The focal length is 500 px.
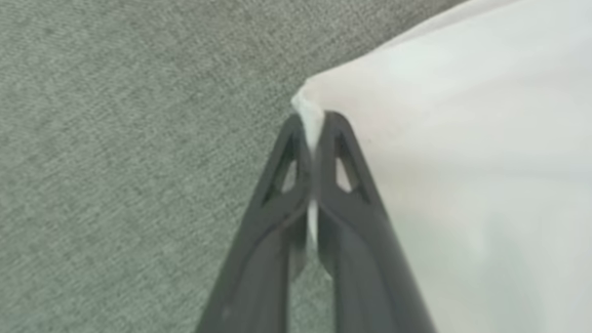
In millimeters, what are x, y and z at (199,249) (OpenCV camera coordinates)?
(-23, 19, 119)

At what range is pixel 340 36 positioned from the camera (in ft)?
0.382

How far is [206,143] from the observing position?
4.63 inches

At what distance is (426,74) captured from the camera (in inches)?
4.67

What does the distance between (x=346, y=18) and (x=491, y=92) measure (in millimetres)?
40

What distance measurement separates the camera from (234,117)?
11.7 centimetres

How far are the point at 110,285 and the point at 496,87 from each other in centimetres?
10.4

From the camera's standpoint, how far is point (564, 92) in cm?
12.0

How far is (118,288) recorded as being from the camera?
120 mm

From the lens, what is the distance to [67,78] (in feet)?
0.381

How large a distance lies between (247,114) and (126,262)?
0.147 feet

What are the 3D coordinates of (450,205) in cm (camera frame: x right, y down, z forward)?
(3.8, 0.9, 12.1)

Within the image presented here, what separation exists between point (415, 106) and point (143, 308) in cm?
8.1

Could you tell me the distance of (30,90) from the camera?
0.381ft

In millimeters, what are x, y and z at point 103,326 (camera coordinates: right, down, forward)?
(-45, 37, 120)

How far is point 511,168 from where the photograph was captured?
0.399 ft

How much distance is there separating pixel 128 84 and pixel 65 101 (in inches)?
0.61

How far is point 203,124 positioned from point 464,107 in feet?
0.208
